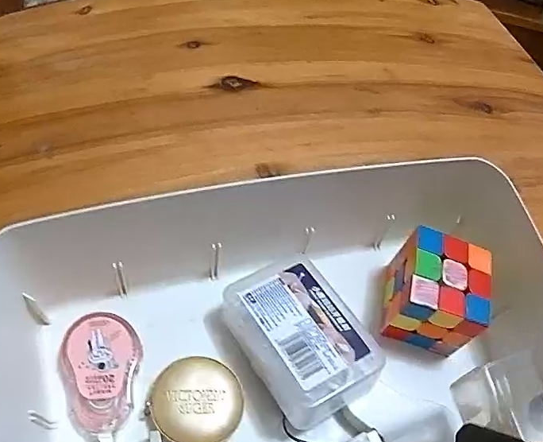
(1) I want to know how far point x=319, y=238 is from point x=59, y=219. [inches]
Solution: It's about 6.2 inches.
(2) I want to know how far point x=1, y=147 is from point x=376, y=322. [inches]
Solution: It's about 12.2 inches.
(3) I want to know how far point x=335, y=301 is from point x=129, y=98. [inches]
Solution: It's about 9.6 inches.
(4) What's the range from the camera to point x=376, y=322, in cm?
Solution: Maybe 30.5 centimetres.
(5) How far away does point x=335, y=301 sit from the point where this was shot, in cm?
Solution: 26.6 centimetres, roughly.
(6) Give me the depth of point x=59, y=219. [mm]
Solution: That's 218 millimetres.
